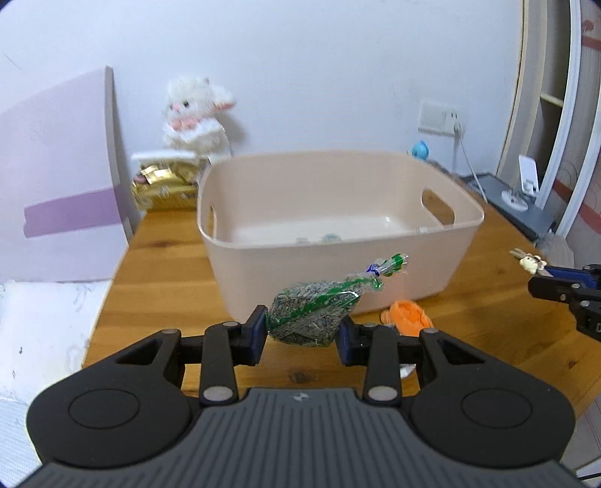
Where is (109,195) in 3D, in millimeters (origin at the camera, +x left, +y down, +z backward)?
(454, -118, -541)

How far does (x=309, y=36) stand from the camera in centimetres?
51.3

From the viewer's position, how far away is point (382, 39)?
532 mm

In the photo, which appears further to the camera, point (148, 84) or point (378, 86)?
point (378, 86)

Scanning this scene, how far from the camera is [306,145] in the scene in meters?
0.68

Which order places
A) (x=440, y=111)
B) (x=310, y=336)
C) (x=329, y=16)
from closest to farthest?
(x=310, y=336), (x=329, y=16), (x=440, y=111)

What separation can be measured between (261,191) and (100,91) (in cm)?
48.4

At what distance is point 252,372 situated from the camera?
24.4 centimetres

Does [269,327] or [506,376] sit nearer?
[506,376]

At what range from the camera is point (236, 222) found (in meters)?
0.40

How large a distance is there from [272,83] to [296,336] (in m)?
0.61

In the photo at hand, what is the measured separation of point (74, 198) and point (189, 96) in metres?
0.39

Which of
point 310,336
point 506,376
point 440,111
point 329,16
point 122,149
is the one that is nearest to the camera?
point 506,376

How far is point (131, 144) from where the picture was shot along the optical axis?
58.0cm

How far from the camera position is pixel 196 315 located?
0.962 feet

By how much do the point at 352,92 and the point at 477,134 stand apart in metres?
0.46

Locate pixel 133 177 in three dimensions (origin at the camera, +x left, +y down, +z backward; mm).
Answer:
(436, -176, -618)

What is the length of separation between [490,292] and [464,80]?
2.134ft

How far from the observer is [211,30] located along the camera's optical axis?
463mm

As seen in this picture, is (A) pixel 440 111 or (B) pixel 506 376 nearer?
(B) pixel 506 376

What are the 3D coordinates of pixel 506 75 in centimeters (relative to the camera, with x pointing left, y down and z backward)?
(-66.8, -55.4, -60.1)

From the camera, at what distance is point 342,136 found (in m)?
0.68

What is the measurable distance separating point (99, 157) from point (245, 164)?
0.42 m
